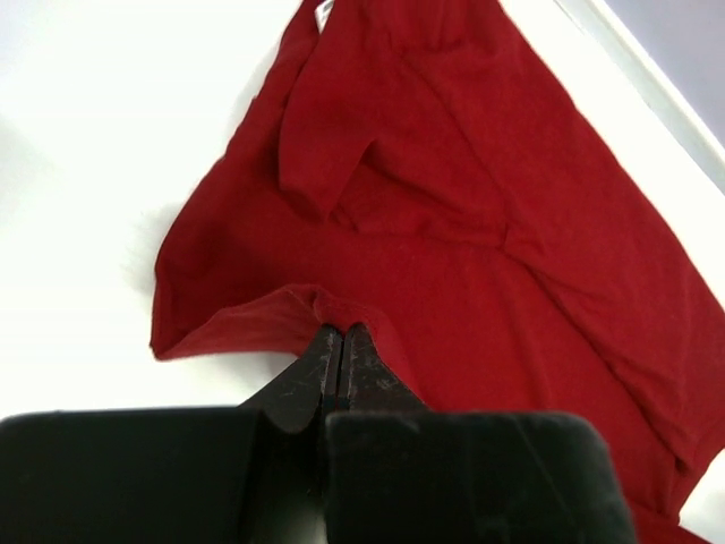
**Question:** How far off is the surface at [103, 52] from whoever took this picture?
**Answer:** Approximately 0.253m.

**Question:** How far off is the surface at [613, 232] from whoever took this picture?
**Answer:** Approximately 0.397m.

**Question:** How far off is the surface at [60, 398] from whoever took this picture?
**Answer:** Approximately 0.273m.

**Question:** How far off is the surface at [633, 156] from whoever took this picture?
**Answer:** Approximately 0.400m.

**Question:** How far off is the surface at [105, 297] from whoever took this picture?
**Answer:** Approximately 0.273m.

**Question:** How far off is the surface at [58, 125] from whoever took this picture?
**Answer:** Approximately 0.251m.

